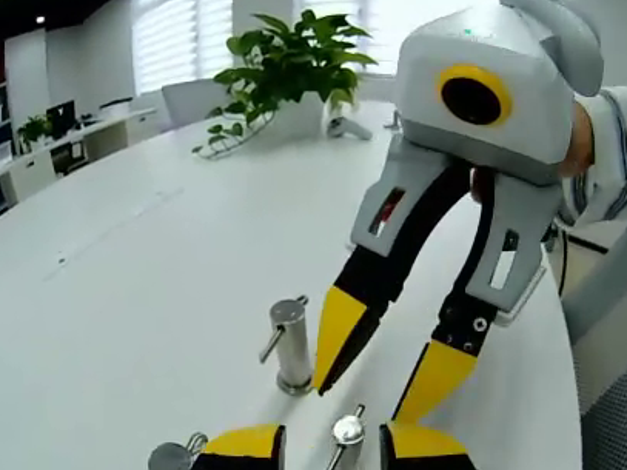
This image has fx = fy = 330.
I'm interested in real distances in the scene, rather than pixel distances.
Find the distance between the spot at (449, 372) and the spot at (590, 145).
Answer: ~15.0 centimeters
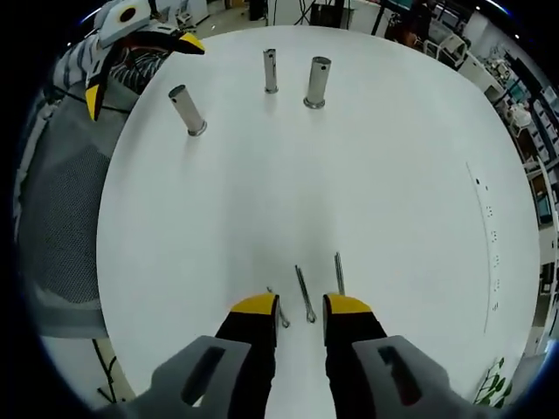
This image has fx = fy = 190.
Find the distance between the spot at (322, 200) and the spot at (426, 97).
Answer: ~31.1 centimeters
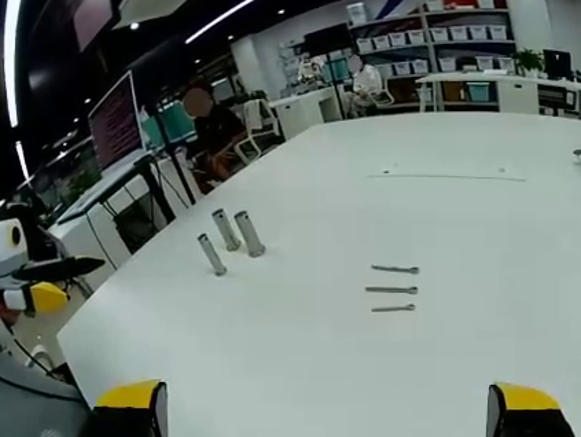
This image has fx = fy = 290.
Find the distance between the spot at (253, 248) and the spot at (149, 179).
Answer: ~66.4 centimeters
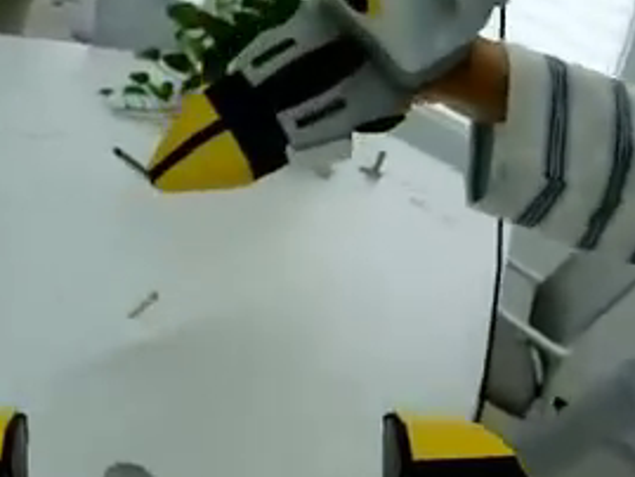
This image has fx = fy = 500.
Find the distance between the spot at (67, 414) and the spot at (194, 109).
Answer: ~17.9 centimeters
